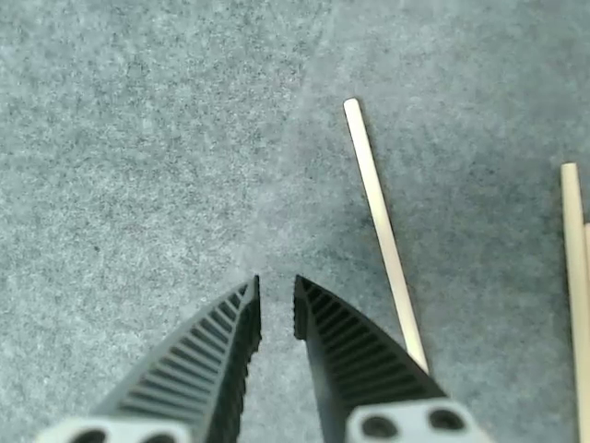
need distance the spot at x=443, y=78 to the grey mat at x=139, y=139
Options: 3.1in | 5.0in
5.0in
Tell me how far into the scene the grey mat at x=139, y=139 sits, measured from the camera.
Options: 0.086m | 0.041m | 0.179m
0.179m
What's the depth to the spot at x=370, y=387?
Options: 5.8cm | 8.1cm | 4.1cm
8.1cm
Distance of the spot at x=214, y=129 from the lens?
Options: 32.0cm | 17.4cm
17.4cm
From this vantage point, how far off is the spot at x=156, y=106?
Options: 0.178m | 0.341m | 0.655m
0.178m
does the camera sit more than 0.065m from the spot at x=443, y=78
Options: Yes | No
Yes
